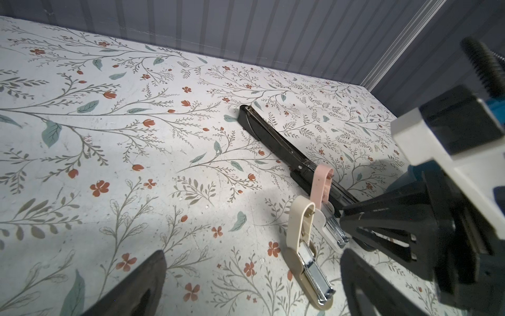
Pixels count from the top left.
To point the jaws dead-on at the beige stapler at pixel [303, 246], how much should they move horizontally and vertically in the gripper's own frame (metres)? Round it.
0.06 metres right; 0.08 metres down
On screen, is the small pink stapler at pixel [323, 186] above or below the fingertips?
Above
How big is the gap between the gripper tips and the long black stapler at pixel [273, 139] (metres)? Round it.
Approximately 0.21 metres
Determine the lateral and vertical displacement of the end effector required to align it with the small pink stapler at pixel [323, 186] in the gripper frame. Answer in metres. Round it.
0.09 metres right; 0.04 metres down
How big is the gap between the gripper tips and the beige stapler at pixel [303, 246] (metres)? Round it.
Approximately 0.12 metres
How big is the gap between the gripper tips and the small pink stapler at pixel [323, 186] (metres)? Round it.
Approximately 0.15 metres
